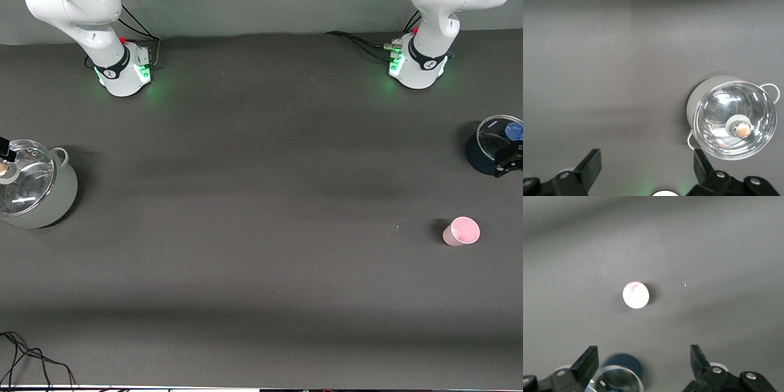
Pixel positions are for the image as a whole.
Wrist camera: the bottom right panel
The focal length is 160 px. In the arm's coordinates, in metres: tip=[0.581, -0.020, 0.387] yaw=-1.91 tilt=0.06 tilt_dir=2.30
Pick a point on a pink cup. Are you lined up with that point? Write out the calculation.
Pink cup: pixel (636, 295)
Where the gripper would land: (655, 298)
Error right in the image ≈ -0.057 m
Error up in the image ≈ 0.017 m
Image right, in the arm's axes = (cos(yaw), sin(yaw)) = (cos(-1.91), sin(-1.91)) = (-0.333, -0.943)
Image up, in the arm's axes = (-sin(yaw), cos(yaw)) = (0.943, -0.333)
Move = error right · image right + error up · image up = -0.057 · (-0.333, -0.943) + 0.017 · (0.943, -0.333) = (0.035, 0.048) m
New position = tip + move = (0.581, -0.020) + (0.035, 0.048) = (0.616, 0.028) m
Length of the move = √(0.035² + 0.048²) = 0.059 m
Lined up (within 0.02 m)? 0.059 ≥ 0.02, so no
